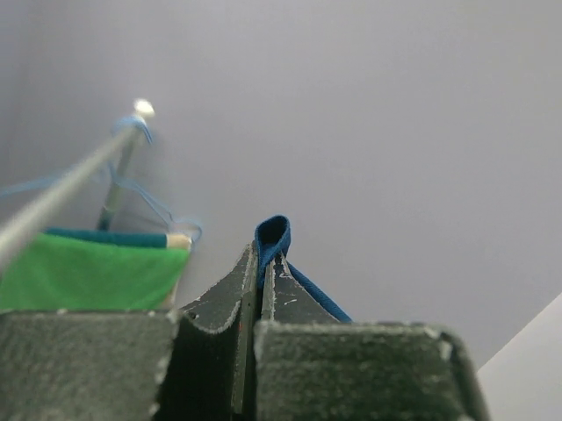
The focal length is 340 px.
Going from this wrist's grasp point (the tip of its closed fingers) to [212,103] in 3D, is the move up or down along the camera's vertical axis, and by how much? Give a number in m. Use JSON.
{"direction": "up", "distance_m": 0.200}

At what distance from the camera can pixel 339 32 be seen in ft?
1.78

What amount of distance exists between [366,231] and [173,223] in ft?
1.28

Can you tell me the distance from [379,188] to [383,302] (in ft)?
0.97

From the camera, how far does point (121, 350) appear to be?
3.2 cm

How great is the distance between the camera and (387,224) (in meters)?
0.71

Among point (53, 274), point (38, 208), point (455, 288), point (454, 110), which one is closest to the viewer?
point (38, 208)

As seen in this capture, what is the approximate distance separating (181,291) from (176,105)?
393 millimetres

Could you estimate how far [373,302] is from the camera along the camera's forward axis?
802mm

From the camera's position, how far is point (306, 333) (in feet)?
0.11

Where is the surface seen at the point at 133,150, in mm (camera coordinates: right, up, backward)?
(-253, 108, -593)

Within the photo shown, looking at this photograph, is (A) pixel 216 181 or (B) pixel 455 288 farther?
(B) pixel 455 288

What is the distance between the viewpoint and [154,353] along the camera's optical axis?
0.03 meters

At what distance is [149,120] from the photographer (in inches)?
22.72

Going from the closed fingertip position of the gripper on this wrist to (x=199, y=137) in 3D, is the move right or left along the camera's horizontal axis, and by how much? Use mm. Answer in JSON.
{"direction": "left", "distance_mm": 134}

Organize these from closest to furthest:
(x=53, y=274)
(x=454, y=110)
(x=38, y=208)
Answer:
1. (x=38, y=208)
2. (x=53, y=274)
3. (x=454, y=110)

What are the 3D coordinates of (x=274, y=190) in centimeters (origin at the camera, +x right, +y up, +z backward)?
(-1.0, 4.2, -65.7)

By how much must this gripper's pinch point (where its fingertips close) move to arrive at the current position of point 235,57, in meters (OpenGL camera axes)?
(-0.064, 0.266, -0.397)

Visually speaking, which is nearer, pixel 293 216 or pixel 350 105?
pixel 350 105

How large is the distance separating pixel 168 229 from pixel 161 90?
0.26m

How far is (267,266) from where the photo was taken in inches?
4.59

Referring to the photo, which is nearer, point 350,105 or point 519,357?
point 350,105

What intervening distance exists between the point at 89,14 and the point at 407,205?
637 mm

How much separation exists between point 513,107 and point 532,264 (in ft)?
1.28

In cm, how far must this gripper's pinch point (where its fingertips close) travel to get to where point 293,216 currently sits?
53.7

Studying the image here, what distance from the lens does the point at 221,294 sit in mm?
91

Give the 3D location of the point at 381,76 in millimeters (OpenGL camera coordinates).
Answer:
(172, 230, -577)
